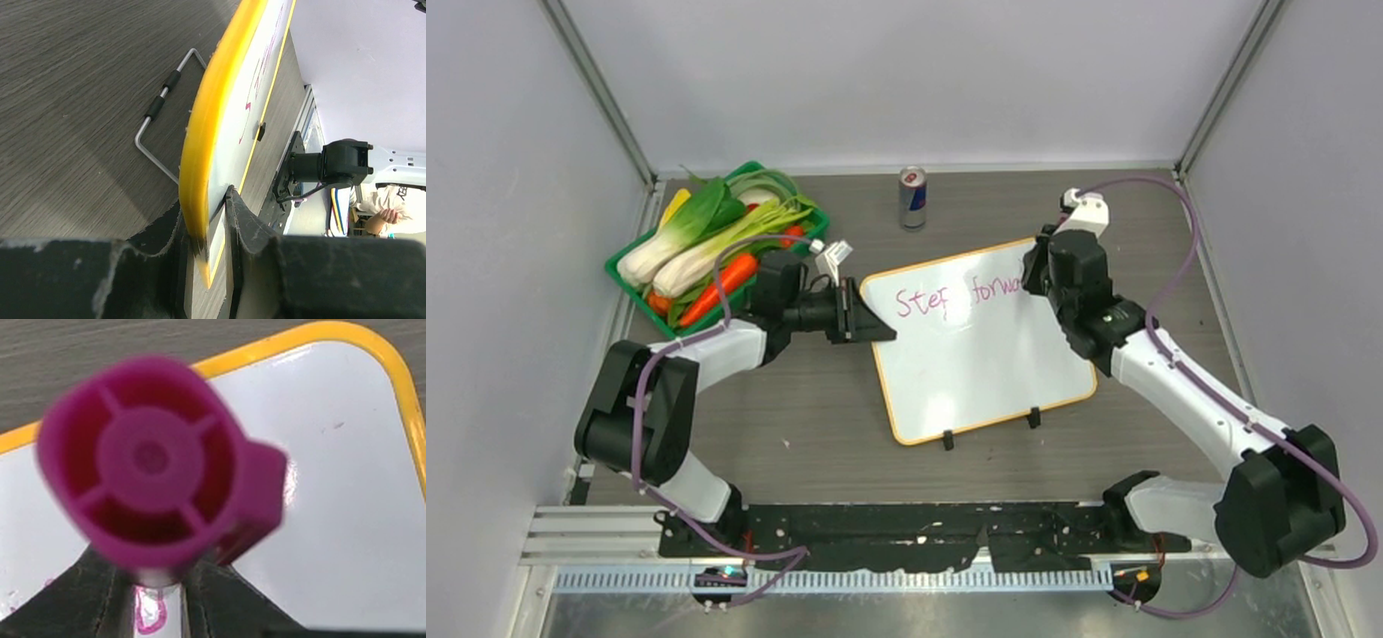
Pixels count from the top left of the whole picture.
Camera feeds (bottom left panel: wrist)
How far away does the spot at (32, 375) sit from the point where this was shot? about 38.3 cm
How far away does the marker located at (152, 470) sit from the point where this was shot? about 6.7 cm
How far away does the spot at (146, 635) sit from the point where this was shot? about 19.6 cm
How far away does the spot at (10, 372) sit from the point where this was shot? about 38.6 cm
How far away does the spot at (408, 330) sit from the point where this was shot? about 35.3 cm
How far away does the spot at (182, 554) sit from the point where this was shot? about 6.9 cm
